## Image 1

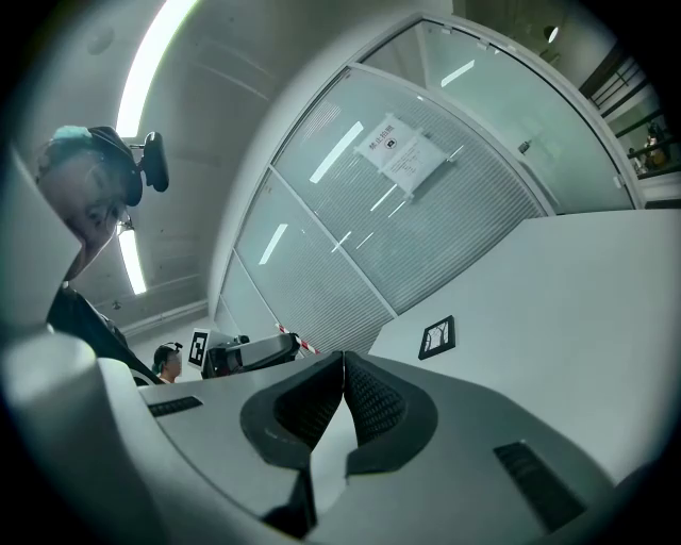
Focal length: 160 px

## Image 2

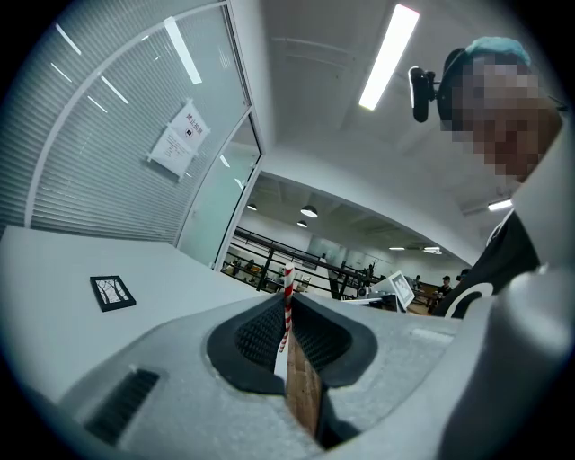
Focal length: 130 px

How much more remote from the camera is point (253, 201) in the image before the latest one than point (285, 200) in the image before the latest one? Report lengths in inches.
Point (253, 201) in the image before the latest one sits 7.8 inches further back.
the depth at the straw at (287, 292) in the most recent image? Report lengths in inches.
3.9 inches.
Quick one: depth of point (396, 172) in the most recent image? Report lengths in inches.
Approximately 88.5 inches.
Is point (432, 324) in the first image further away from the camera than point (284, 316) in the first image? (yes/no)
no
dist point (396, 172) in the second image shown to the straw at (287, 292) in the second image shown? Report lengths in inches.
approx 131.7 inches
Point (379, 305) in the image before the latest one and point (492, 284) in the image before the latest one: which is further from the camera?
That's point (379, 305) in the image before the latest one.
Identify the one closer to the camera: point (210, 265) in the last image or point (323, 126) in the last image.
The closer one is point (210, 265) in the last image.
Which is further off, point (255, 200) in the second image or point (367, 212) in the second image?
It's point (255, 200) in the second image.
